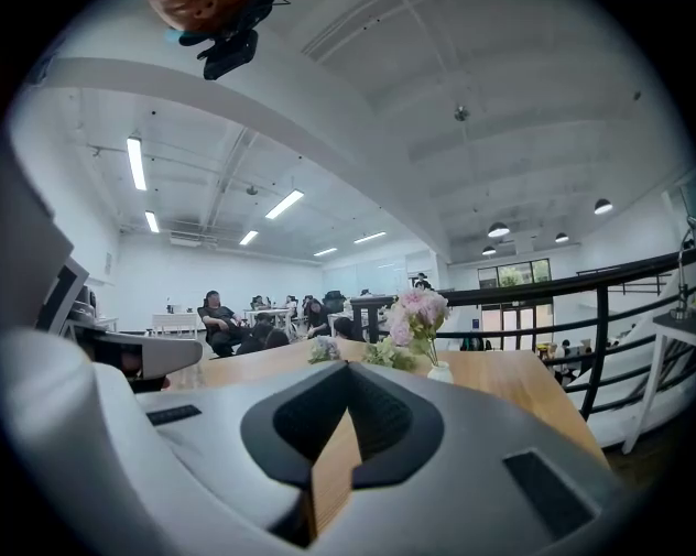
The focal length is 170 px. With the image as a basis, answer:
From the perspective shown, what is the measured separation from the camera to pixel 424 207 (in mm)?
3146

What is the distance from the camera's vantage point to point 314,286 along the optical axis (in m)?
6.74

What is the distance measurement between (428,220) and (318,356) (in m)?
3.68

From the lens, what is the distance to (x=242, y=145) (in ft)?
6.12

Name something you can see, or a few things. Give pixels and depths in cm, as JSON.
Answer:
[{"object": "vase", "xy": [441, 373], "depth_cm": 30.5}]

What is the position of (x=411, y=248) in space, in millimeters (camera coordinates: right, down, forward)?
(2030, -951, 5089)

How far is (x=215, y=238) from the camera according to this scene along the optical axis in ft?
14.25

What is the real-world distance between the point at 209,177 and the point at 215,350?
3077mm

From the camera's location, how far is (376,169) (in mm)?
1545

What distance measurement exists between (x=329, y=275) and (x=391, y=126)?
5121 millimetres

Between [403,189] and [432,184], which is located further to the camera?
[432,184]

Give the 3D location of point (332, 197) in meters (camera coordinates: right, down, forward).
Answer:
(-0.404, -2.040, 3.952)

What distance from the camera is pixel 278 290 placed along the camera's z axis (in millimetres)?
6269

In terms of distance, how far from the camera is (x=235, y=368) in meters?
0.56

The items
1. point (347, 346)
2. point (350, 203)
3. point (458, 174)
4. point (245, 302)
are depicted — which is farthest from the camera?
point (245, 302)

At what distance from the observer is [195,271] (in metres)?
4.24

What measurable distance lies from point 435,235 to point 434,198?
106.6 centimetres

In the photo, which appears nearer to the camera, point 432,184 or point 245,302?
point 432,184
